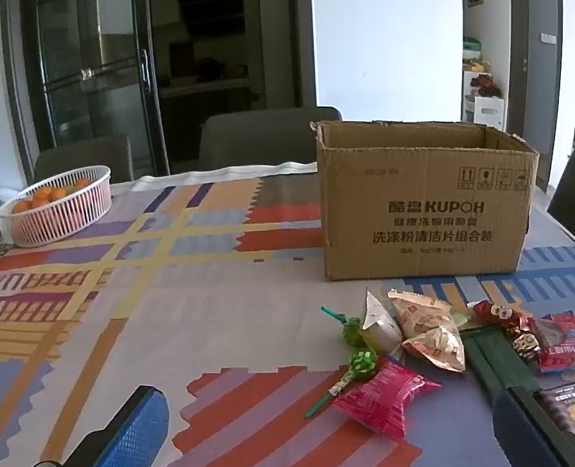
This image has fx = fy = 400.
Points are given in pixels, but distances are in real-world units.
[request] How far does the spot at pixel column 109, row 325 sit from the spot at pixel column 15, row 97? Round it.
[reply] 6 feet.
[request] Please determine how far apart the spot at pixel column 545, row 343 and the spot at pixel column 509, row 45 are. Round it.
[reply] 12 feet.
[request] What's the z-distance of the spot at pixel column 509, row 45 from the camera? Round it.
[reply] 10 feet.
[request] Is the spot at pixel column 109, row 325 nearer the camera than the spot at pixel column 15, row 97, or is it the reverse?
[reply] The spot at pixel column 109, row 325.
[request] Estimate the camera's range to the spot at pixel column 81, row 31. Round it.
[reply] 5 feet.
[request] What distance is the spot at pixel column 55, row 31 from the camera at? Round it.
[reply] 5 feet.
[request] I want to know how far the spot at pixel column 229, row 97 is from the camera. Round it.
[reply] 11 feet.
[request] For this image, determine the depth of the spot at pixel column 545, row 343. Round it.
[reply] 1 foot.
